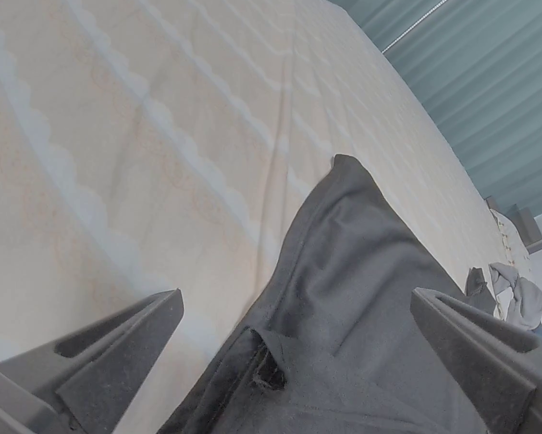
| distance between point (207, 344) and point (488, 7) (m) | 1.82 |
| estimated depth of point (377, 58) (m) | 0.79 |
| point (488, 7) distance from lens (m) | 0.75 |
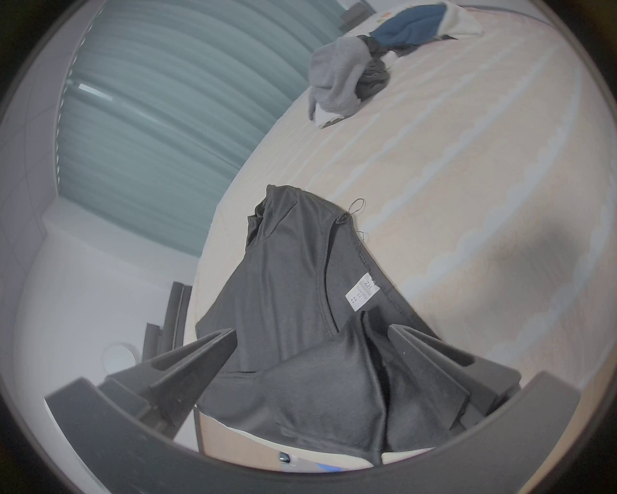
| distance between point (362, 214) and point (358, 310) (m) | 0.10 |
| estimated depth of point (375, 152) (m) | 0.20 |
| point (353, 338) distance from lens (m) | 0.13 |
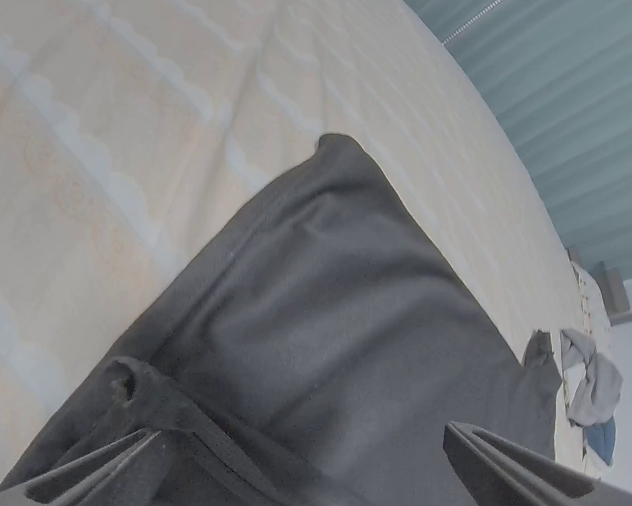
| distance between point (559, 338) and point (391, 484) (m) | 0.69 |
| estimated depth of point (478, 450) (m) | 0.07 |
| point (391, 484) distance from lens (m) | 0.14 |
